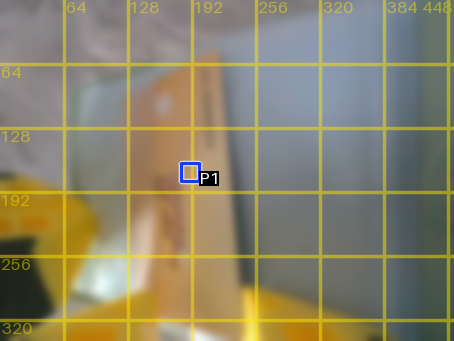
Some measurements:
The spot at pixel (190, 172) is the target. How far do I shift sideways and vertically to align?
3 mm left; 29 mm up.
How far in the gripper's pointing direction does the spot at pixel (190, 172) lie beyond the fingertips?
29 mm.
